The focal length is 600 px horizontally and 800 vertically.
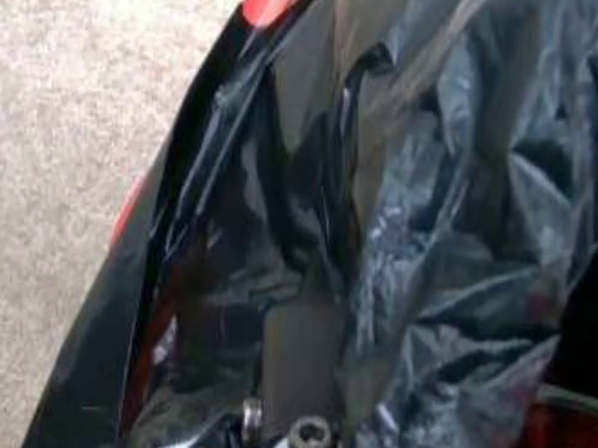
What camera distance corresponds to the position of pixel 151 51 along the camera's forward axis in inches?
16.77

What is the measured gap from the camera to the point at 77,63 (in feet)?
1.309

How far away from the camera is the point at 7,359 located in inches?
12.73

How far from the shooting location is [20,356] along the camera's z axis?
1.070 feet

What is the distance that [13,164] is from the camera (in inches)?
14.14

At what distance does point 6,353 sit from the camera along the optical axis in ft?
1.062

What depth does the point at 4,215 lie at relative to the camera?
13.69 inches

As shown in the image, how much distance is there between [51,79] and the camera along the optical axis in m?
0.388
